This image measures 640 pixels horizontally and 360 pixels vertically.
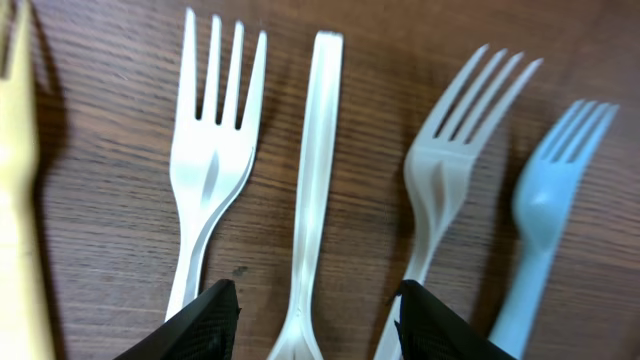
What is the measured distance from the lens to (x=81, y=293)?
0.116 metres

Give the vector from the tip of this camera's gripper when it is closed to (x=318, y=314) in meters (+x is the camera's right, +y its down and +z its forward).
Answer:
(0.000, 0.021, 0.037)

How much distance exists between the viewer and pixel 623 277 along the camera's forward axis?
0.150 m

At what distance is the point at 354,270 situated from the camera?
129 mm

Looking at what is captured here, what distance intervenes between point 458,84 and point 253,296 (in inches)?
4.33

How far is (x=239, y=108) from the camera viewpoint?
0.108 m

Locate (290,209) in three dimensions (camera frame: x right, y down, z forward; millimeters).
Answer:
(-11, 10, 119)

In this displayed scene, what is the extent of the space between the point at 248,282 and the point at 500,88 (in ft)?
0.391

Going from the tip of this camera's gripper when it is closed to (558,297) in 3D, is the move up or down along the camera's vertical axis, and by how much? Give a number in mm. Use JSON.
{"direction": "down", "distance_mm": 20}

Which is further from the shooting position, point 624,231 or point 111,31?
point 624,231

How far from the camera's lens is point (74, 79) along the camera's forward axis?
0.327 ft

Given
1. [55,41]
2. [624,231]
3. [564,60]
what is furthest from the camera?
[624,231]

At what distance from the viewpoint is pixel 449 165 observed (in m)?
0.120

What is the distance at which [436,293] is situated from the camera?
0.138 meters

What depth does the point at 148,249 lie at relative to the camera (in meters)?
0.116

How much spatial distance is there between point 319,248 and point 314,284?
0.017 m

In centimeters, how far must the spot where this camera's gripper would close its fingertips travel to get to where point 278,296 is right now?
3.8

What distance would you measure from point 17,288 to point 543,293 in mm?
208

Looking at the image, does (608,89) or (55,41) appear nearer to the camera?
(55,41)

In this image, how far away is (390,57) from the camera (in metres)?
0.111

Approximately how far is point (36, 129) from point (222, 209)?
0.195ft

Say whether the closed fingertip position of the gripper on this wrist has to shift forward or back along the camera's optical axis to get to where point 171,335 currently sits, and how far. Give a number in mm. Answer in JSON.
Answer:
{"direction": "back", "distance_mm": 33}

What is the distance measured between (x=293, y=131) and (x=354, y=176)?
2.8cm

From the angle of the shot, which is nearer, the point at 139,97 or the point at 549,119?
the point at 139,97

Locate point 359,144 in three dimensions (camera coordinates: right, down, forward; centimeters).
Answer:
(1.4, -1.3, 11.7)

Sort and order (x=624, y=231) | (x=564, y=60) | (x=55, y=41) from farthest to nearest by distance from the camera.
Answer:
(x=624, y=231) > (x=564, y=60) > (x=55, y=41)

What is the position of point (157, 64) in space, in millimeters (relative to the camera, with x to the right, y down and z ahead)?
(-52, -37, 102)
